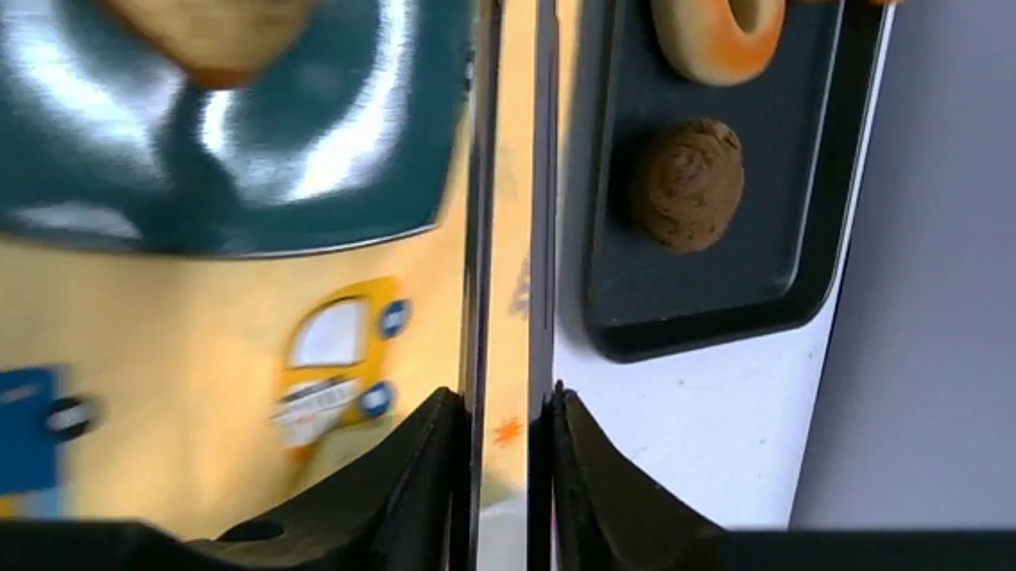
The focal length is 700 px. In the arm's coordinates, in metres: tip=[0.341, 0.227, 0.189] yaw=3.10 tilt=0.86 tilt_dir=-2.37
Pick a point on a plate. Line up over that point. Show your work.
Plate: pixel (94, 149)
Where the gripper would land: (250, 262)
Offset right in the picture ≈ -0.049 m
Offset up in the picture ≈ 0.046 m
Picture right, in the arm's axes = (cos(yaw), sin(yaw)) = (cos(3.10), sin(3.10)) = (-0.999, 0.042)
Picture up, in the arm's axes = (-sin(yaw), cos(yaw)) = (-0.042, -0.999)
Move = offset right × picture right + offset up × picture up = -0.049 × (-0.999, 0.042) + 0.046 × (-0.042, -0.999) = (0.047, -0.048) m
Target = tip + move = (0.341, 0.227) + (0.047, -0.048) = (0.388, 0.179) m
Length of the move = √(0.047² + (-0.048)²) = 0.067 m
Already lined up (within 0.02 m)? 0.067 ≥ 0.02, so no
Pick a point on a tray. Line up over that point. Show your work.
Tray: pixel (762, 280)
Where the gripper would land: (250, 262)
Offset right in the picture ≈ 0.347 m
Offset up in the picture ≈ -0.058 m
Picture right, in the arm's axes = (cos(yaw), sin(yaw)) = (cos(3.10), sin(3.10)) = (-0.999, 0.042)
Picture up, in the arm's axes = (-sin(yaw), cos(yaw)) = (-0.042, -0.999)
Move = offset right × picture right + offset up × picture up = 0.347 × (-0.999, 0.042) + (-0.058) × (-0.042, -0.999) = (-0.344, 0.073) m
Target = tip + move = (0.341, 0.227) + (-0.344, 0.073) = (-0.003, 0.300) m
Length of the move = √((-0.344)² + 0.073²) = 0.352 m
Already lined up (within 0.02 m)? 0.352 ≥ 0.02, so no
